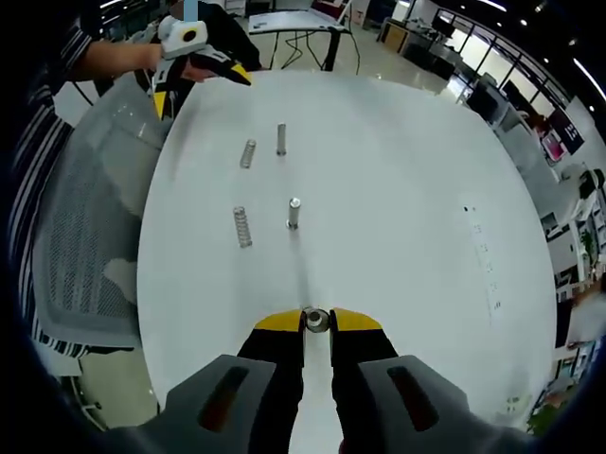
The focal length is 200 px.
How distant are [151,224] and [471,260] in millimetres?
535

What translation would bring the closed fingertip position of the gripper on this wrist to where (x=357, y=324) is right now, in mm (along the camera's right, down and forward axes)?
(17, -14, -42)

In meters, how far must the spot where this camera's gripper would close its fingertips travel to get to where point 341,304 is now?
0.11

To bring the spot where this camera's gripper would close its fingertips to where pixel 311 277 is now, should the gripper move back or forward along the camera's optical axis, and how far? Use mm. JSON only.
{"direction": "forward", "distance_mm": 108}

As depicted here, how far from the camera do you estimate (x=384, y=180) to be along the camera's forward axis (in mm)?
313

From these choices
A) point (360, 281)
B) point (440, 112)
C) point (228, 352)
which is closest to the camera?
point (228, 352)

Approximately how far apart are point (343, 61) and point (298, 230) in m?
3.09

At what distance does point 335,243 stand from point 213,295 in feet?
0.55

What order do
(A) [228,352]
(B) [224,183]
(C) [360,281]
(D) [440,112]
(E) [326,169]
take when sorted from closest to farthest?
(A) [228,352] < (C) [360,281] < (B) [224,183] < (E) [326,169] < (D) [440,112]

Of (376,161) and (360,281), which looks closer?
(360,281)

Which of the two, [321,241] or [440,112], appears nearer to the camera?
[321,241]

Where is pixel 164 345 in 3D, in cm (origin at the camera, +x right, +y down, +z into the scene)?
(-18.7, 15.6, 16.5)

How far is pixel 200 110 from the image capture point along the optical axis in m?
0.34

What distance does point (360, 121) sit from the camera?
375 mm

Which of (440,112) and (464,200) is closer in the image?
(464,200)

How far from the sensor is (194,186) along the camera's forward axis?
0.26 m

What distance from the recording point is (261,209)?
0.860 ft

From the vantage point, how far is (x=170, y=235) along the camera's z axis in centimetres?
22.7

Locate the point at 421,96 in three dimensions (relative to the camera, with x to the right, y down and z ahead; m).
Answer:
(0.383, -0.442, 0.515)

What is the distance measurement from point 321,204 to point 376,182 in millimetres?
105

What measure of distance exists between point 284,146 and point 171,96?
0.87 m

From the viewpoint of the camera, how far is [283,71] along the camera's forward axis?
447 mm

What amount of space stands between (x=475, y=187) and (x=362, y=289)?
39.5 cm

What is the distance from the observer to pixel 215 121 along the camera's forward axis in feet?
1.07

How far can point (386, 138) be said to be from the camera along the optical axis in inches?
14.33

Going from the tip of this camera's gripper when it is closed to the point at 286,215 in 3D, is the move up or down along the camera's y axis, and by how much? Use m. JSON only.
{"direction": "up", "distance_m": 0.072}

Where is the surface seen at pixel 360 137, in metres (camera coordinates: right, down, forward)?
(0.093, -0.163, 0.351)
